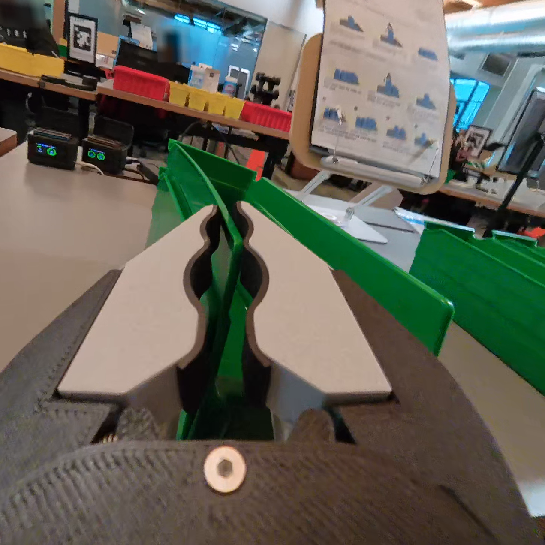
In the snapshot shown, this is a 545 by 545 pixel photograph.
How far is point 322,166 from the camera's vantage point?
60.1 cm

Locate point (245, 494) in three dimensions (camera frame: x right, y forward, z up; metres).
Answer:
(-0.004, 0.052, -0.030)

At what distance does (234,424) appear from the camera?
14.1 cm

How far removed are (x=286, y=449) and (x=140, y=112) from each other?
2.092 metres

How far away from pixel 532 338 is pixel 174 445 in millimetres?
477

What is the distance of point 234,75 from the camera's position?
10.637ft

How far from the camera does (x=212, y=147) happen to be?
4398mm

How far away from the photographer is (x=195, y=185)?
0.642 feet

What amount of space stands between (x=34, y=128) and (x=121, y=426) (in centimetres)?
66.2

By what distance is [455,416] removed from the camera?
2.71 inches

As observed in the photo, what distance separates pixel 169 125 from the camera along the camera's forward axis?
6.138 ft

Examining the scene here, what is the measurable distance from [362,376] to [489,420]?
347 millimetres

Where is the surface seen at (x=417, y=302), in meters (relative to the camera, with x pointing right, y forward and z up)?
(0.065, 0.171, -0.012)

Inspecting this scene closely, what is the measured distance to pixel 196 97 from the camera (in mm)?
1715

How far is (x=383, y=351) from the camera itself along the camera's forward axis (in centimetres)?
7.8

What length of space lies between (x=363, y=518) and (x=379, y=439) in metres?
0.014

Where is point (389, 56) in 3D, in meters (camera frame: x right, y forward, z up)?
(0.212, 0.628, 0.403)
